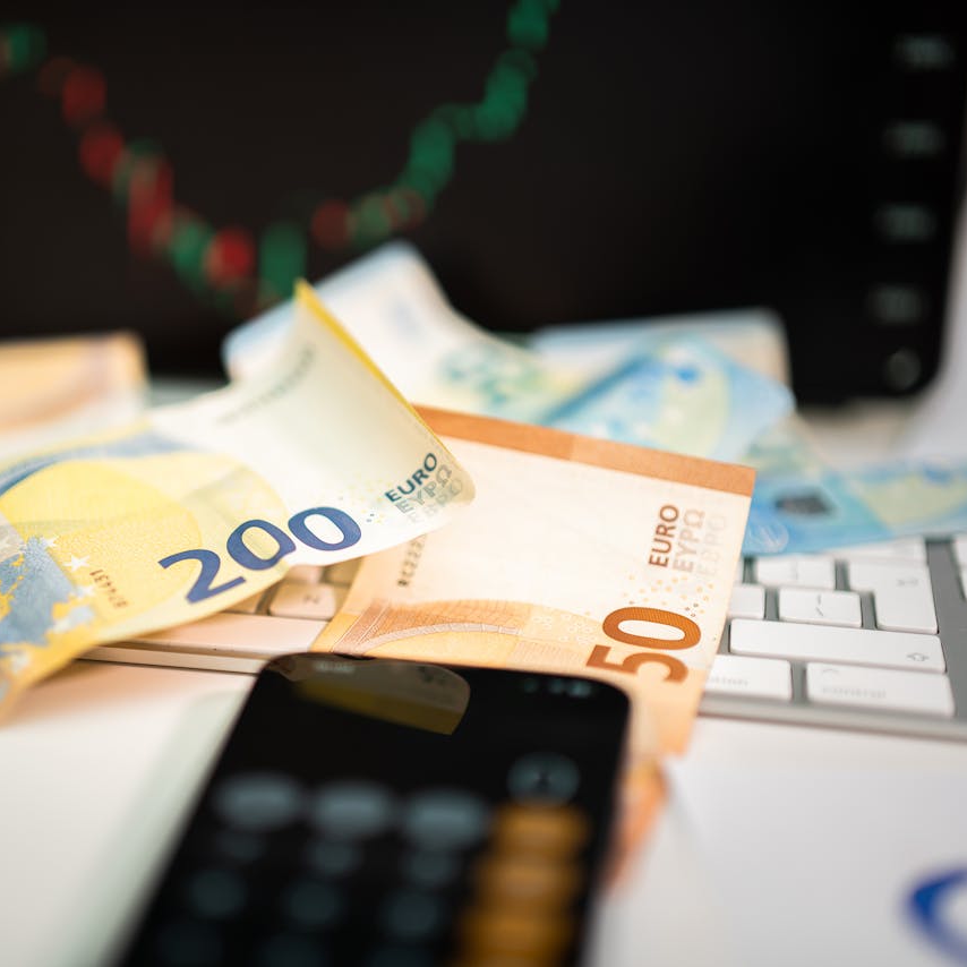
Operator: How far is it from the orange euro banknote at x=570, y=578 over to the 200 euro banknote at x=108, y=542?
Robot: approx. 3.6 in
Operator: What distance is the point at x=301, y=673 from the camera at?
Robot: approx. 13.3 in
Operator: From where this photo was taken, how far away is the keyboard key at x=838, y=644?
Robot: approx. 13.8 in
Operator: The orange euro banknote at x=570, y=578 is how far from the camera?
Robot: approx. 14.5 in
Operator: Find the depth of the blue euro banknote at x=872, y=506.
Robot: approx. 15.9 in
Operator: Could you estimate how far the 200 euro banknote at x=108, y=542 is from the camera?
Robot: approx. 14.5 in
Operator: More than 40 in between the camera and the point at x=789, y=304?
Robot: no
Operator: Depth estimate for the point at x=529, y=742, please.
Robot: approx. 12.4 in
